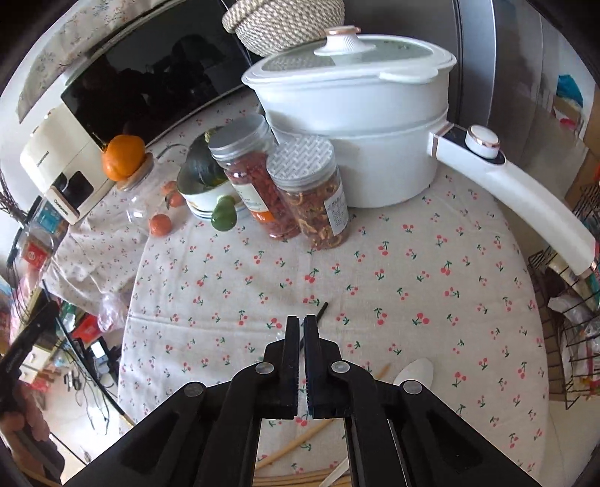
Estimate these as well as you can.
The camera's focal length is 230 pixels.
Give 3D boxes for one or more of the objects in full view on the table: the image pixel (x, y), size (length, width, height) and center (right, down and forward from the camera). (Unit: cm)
jar of dried food: [305, 170]; [5.4, 4.4, 11.7]; [1.5, -4.1, 22.6] cm

